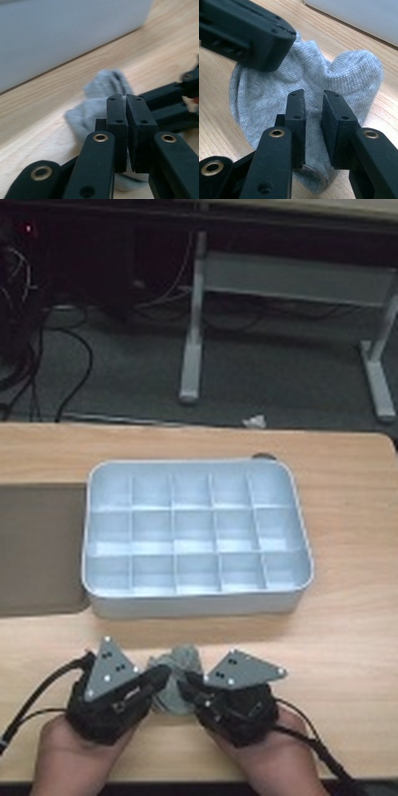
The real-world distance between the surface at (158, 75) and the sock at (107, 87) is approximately 9.4 centimetres.
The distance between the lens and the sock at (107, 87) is 13.3 centimetres.
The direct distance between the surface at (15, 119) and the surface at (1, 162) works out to 3.4 centimetres.
